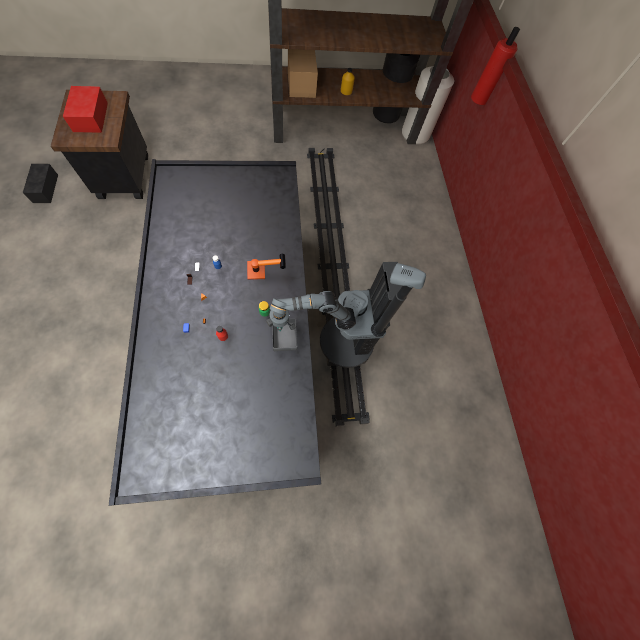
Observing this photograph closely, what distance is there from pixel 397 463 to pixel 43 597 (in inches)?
97.29

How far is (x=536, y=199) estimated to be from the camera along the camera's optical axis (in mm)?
2504

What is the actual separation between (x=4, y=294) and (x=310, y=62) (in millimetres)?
3401

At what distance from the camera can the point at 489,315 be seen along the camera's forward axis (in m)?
3.130

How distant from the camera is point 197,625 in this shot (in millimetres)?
2201

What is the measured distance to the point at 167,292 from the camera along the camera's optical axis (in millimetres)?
2129

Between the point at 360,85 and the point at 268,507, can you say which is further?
the point at 360,85

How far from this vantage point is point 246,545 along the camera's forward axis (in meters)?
2.386

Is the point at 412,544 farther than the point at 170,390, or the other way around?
the point at 412,544

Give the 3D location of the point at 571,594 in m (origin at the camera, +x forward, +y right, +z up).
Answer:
(2.353, 1.702, -1.858)

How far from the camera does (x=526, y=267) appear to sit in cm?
263.6

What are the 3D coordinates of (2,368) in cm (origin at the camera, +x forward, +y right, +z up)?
(268.5, -245.3, -37.5)

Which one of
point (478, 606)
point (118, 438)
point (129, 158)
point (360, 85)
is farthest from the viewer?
point (360, 85)

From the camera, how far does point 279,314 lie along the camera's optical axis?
1.701 metres

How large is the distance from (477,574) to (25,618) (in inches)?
115.61

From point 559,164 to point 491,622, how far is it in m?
3.096

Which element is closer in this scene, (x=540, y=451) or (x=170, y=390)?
(x=170, y=390)

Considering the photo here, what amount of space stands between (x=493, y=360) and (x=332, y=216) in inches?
80.14

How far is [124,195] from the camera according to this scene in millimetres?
3391

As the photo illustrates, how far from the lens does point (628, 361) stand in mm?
1862

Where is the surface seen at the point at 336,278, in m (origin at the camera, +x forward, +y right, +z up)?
(3.215, 0.153, 0.384)

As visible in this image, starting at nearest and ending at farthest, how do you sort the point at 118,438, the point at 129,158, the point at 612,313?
the point at 118,438 → the point at 612,313 → the point at 129,158

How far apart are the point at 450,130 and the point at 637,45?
1535mm
